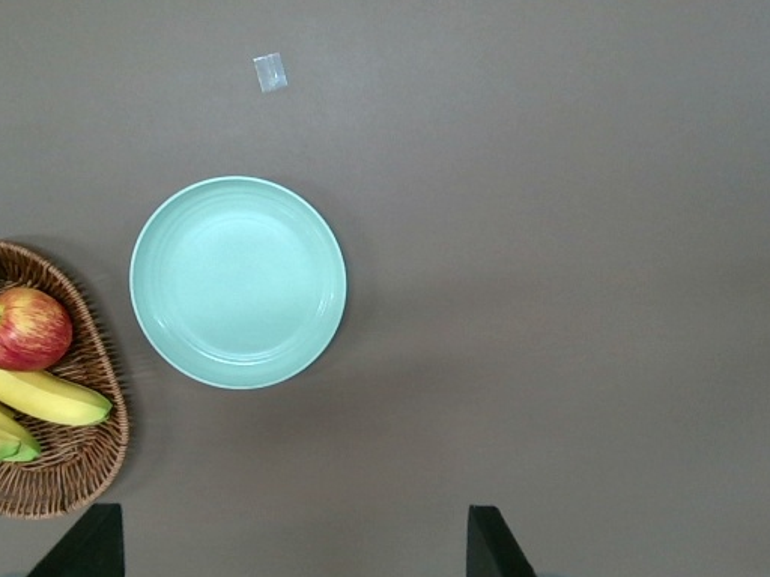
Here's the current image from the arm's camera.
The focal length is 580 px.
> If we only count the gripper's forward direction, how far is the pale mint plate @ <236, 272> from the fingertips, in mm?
It's 386 mm.
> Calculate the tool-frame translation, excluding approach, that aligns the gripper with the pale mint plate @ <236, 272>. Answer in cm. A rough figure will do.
You'd move 8 cm to the left and 5 cm up.
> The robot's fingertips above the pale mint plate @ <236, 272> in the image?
No.
